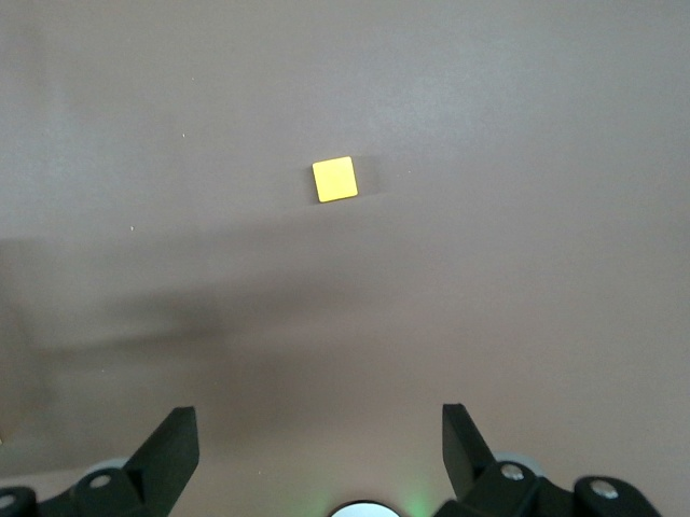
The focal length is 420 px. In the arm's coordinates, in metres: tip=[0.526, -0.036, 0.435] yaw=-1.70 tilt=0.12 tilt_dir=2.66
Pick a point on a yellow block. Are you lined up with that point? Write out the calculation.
Yellow block: at (335, 178)
Going straight down, the gripper lands at: (349, 231)
Gap right in the picture ≈ -0.016 m
Gap up in the picture ≈ 0.077 m
Picture right, in the arm's axes = (cos(yaw), sin(yaw)) = (cos(-1.70), sin(-1.70)) = (-0.129, -0.992)
Picture up, in the arm's axes = (-sin(yaw), cos(yaw)) = (0.992, -0.129)
Move = gap right × picture right + gap up × picture up = -0.016 × (-0.129, -0.992) + 0.077 × (0.992, -0.129) = (0.078, 0.006) m
New position = tip + move = (0.526, -0.036) + (0.078, 0.006) = (0.604, -0.030) m
Length of the move = √(0.078² + 0.006²) = 0.078 m
Lined up (within 0.02 m)? 0.078 ≥ 0.02, so no
